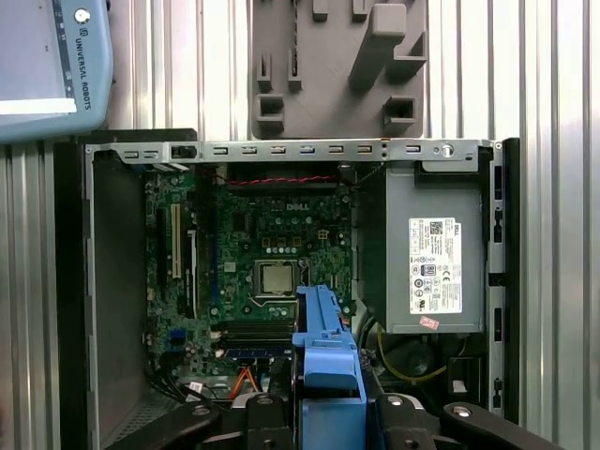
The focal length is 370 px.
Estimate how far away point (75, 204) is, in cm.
28.3
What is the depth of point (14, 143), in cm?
45.3
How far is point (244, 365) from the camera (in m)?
0.426
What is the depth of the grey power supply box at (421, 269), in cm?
29.8
